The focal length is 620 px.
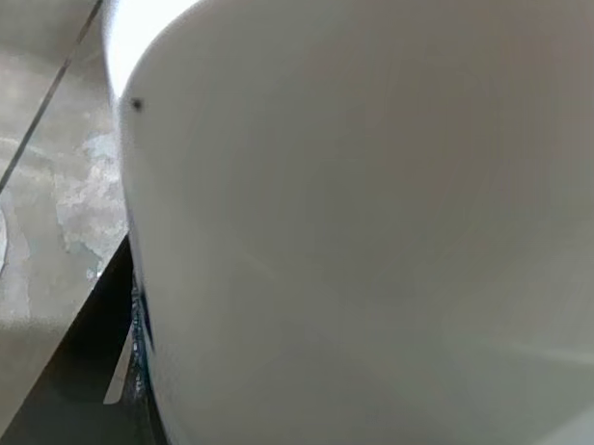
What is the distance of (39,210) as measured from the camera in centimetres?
31.1

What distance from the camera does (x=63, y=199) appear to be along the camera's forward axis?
0.317 m

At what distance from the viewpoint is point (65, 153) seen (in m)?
0.329

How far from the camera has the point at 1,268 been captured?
0.959 ft

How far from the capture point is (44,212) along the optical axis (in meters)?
0.311

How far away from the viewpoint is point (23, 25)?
1.178 ft

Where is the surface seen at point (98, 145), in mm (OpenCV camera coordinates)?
(-110, -42, 337)

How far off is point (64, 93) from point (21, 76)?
0.026 metres

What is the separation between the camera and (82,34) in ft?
1.204

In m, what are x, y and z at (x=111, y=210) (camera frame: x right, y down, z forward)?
(-0.098, -0.006, 0.321)

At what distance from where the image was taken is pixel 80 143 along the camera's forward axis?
13.16 inches
